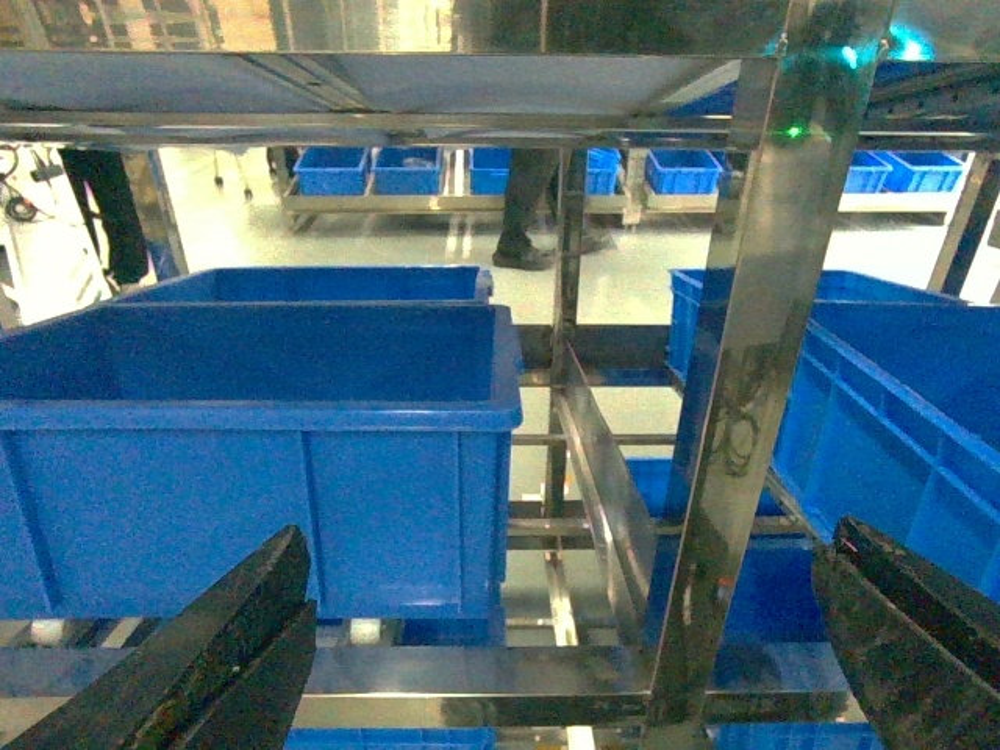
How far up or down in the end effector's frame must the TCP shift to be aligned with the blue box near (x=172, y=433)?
down 6.3 inches
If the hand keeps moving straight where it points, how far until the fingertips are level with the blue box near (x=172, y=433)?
10.3 inches
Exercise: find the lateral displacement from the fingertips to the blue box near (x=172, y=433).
left 8.9 inches
